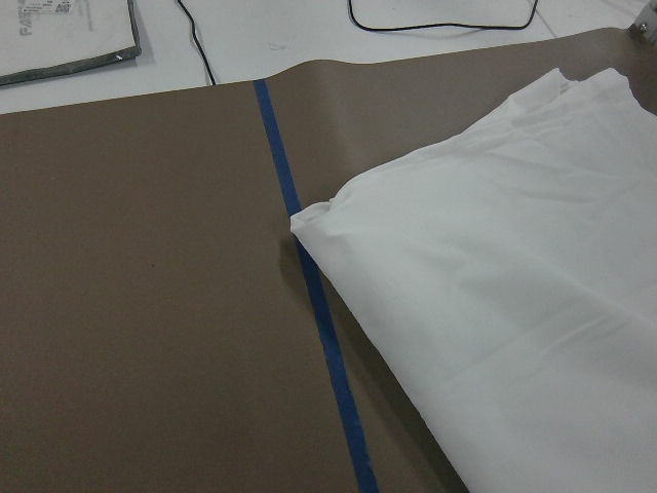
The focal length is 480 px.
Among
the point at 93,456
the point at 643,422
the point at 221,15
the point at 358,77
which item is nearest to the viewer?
the point at 93,456

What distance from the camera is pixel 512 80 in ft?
1.375

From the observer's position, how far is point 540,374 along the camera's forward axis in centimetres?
29.0

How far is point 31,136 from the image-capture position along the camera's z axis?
1.183ft

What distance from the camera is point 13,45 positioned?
55.5 centimetres

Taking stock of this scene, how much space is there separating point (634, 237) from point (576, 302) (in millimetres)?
83

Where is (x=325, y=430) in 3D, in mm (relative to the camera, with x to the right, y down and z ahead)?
(-2, 102, 268)

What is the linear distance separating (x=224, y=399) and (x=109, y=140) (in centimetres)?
21.8

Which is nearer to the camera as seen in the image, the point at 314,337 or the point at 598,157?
the point at 314,337

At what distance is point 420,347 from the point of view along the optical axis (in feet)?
0.943

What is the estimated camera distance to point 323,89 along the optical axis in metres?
0.400

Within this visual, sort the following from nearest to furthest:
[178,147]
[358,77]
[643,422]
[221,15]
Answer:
[643,422] → [178,147] → [358,77] → [221,15]

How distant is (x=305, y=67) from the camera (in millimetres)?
411

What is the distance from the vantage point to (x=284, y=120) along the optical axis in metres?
0.382

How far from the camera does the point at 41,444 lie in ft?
0.844

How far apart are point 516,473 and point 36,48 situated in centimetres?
64.1

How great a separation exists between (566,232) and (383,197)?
13.4 cm

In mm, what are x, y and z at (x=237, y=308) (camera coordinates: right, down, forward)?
(-58, 37, 301)

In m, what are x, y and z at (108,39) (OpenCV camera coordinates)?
(-0.261, -0.249, 0.564)

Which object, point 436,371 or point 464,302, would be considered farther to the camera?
point 464,302

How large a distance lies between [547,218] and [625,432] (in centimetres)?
14.8

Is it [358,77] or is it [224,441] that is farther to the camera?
[358,77]

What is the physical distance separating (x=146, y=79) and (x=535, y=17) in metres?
0.512
